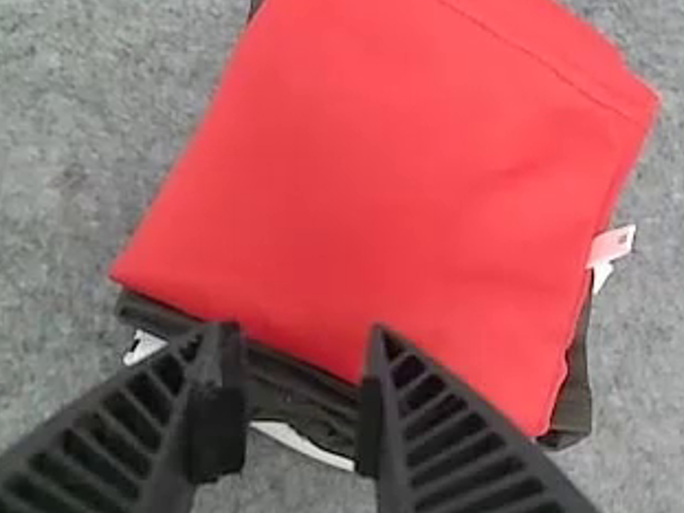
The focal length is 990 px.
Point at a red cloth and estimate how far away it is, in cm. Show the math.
Position in the image: (416, 144)
Edges: (221, 88), (590, 243)
Size in the image = sqrt((590 - 221)^2 + (243 - 88)^2) = 400 px
Real size ≈ 13.4 cm
Depth = focal length * real size / size in the image = 990 * 13.4 / 400 = 33.2 cm
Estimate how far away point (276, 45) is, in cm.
33.6
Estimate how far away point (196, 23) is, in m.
0.391
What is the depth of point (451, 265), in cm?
31.9
